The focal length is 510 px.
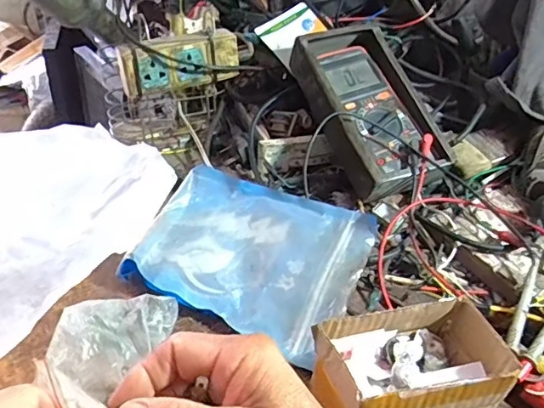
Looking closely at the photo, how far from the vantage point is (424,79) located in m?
0.716

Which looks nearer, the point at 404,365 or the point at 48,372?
the point at 48,372

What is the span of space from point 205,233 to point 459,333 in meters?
0.240

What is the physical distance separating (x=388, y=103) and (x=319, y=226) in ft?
0.665

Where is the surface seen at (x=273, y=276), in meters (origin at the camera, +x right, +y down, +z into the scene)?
(0.001, 0.065, 0.456)

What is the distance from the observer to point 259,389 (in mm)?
251

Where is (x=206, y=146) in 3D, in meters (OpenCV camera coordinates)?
(-0.081, -0.071, 0.634)

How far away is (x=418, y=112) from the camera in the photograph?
58.8 centimetres

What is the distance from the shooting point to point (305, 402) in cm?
25.5

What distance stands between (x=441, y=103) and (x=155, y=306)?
1.702 ft

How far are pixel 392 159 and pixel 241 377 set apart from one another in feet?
1.183

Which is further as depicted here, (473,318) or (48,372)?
(473,318)

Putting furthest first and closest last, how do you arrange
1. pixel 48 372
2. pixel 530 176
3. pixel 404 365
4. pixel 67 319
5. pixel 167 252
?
pixel 530 176
pixel 167 252
pixel 67 319
pixel 404 365
pixel 48 372

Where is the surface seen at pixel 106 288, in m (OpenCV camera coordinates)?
(-0.145, 0.074, 0.448)

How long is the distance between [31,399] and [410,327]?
0.820 ft

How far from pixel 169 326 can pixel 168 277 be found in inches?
1.92

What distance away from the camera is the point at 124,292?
17.66 inches

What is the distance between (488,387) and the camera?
0.319 metres

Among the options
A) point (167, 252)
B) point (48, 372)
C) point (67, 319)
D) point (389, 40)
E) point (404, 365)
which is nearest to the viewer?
point (48, 372)

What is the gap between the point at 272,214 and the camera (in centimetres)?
49.7

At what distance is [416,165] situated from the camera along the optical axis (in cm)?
54.7

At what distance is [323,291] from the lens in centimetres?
42.9

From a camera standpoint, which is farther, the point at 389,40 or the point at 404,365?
the point at 389,40
